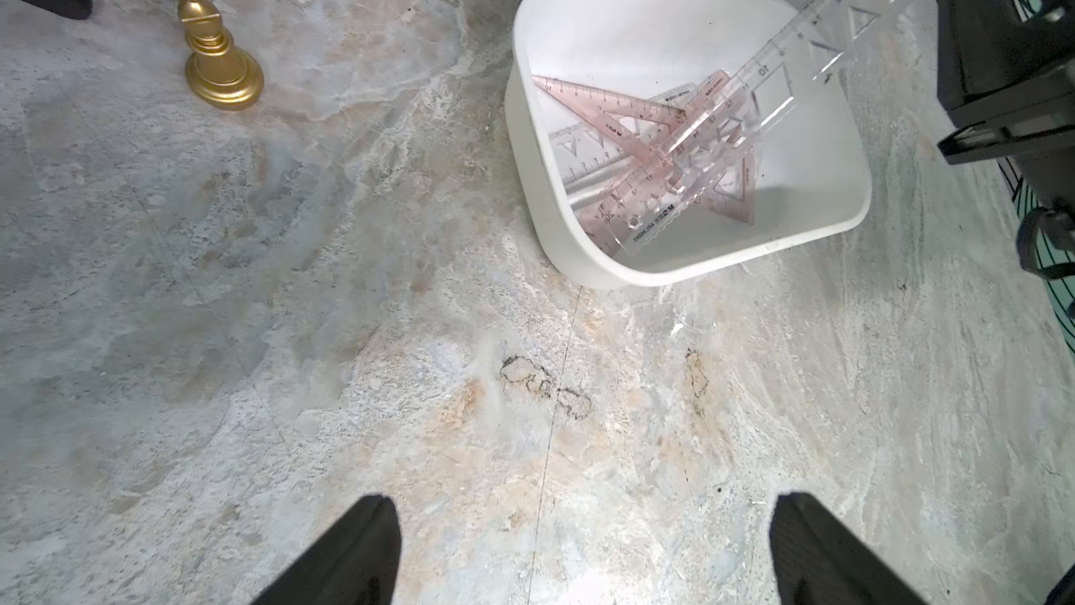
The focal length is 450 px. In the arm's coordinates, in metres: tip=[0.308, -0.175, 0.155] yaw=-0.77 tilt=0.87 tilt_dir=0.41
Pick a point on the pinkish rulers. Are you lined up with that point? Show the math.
Pinkish rulers: pixel (612, 112)
Spot straight below the gripper: (462, 461)
Gap right in the image ≈ 0.085 m
Gap up in the image ≈ 0.207 m
Image right, in the arm's axes = (cos(yaw), sin(yaw)) = (cos(-0.77), sin(-0.77)) = (0.718, -0.696)
Image up, in the arm's axes = (-sin(yaw), cos(yaw)) = (0.696, 0.718)
Move = gap right × image right + gap up × image up = 0.085 × (0.718, -0.696) + 0.207 × (0.696, 0.718) = (0.205, 0.089) m
New position = tip + move = (0.308, -0.175) + (0.205, 0.089) = (0.513, -0.086) m
Length of the move = √(0.205² + 0.089²) = 0.223 m
Lined up (within 0.02 m)? 0.223 ≥ 0.02, so no
